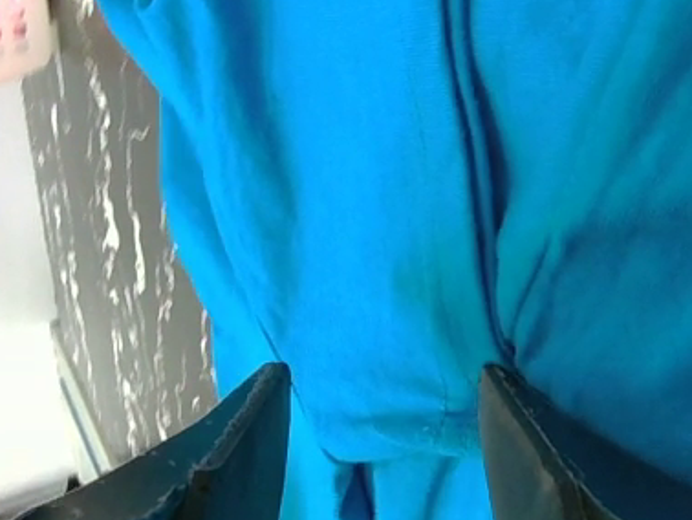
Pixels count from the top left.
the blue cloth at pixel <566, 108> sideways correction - 3.0 cm right.
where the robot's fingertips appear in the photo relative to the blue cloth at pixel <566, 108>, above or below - Below.
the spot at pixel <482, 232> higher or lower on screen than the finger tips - Higher.
